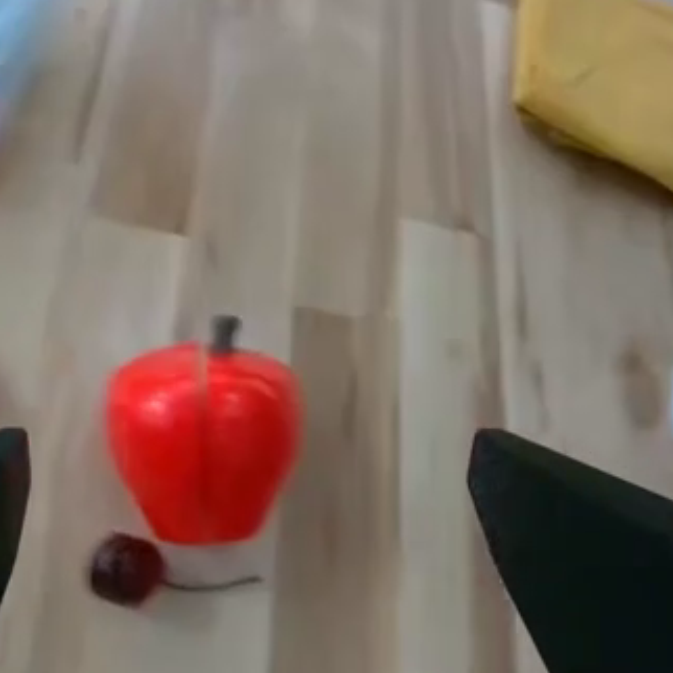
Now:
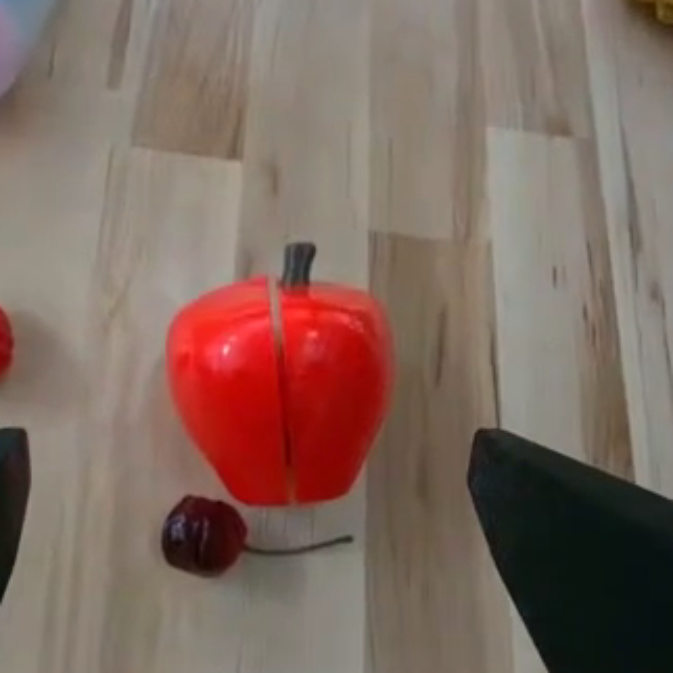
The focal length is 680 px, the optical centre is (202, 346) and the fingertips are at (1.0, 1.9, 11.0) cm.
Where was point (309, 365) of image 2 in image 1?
[228, 424]
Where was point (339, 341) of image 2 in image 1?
[256, 405]
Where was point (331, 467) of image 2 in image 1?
[243, 513]
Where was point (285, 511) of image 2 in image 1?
[200, 550]
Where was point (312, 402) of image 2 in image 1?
[229, 456]
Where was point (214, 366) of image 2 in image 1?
[146, 419]
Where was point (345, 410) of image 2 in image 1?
[257, 465]
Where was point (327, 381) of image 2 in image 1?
[243, 439]
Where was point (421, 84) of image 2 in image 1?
[346, 177]
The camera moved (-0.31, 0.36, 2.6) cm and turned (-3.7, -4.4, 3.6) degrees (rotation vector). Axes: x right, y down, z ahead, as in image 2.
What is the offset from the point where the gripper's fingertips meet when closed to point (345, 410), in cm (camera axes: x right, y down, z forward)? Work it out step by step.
Same point in image 1: (257, 465)
Lens distortion: small
Without the rotation = (257, 465) rotated by (3.7, 4.4, -3.6) degrees = (315, 416)
Shift in x = 315 - 345 = -30 px
Pixels from centre = 315 - 202 = 113 px
Depth = (focal length * move right - pixels from centre * move ahead) / shift = (680 * (-0.31) - 113 * 2.6) / (-30) = (-210.8 - 293.8) / (-30) = -504.6 / (-30) = 16.8 cm
Right of the camera = (x - centre x) * depth / focal length = (345 - 202) * 16.8 / 680 = 3.5 cm
Down from the camera = (y - centre y) * depth / focal length = (410 - 346) * 16.8 / 680 = 1.6 cm
Offset = (right, down, depth) - fingertips = (3.5, 1.6, 16.8) - (1.0, 1.9, 11.0) = (2.5, -0.3, 5.8) cm
Would closing now pinch that exact spot? no
